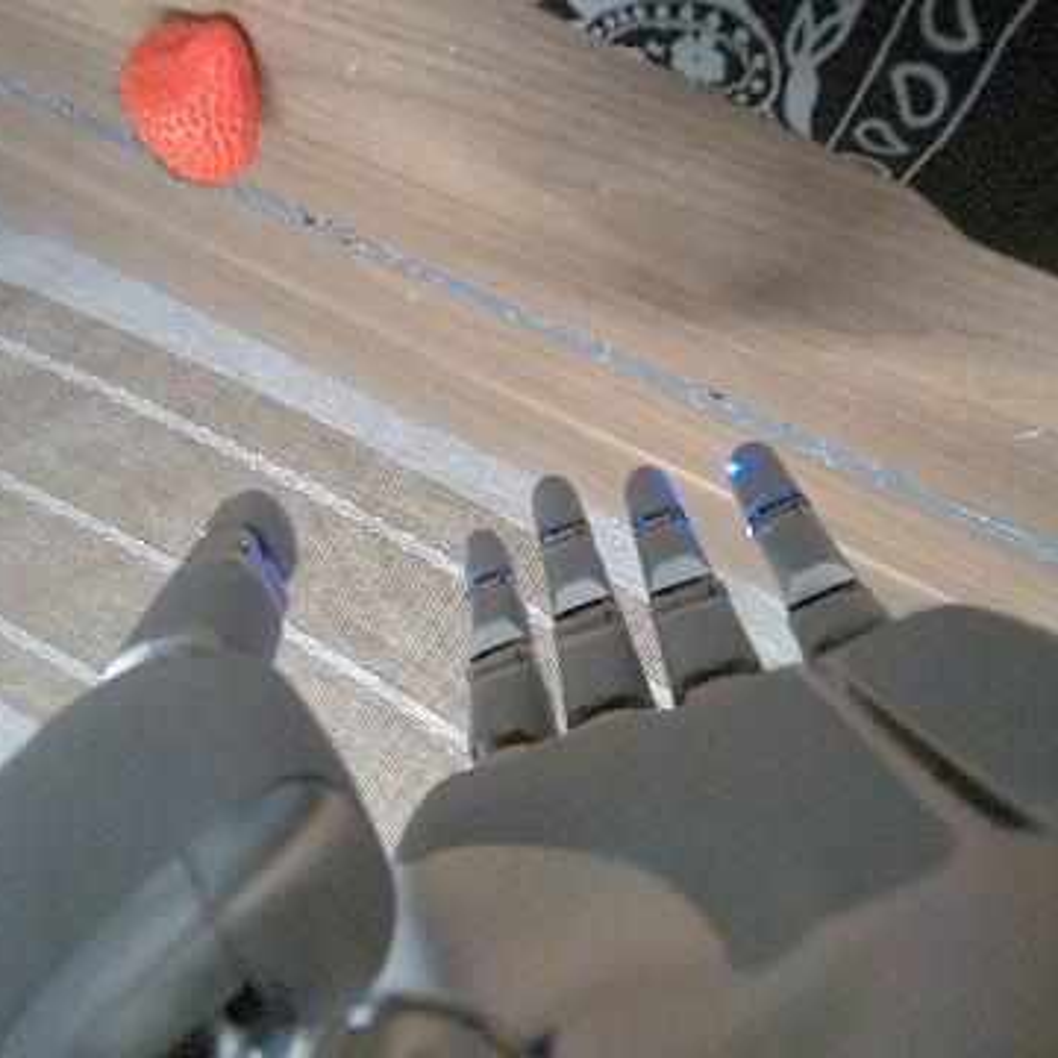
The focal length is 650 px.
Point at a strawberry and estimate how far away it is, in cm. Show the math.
Position in the image: (189, 98)
Edges: (121, 98), (260, 98)
Span in pixels = 260 - 121 = 139 px
Real span: about 4.7 cm
Depth = focal length * real span / span in pixels = 650 * 4.7 / 139 = 22.0 cm
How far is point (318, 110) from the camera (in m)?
0.227
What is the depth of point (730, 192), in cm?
17.0
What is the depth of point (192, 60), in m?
0.210
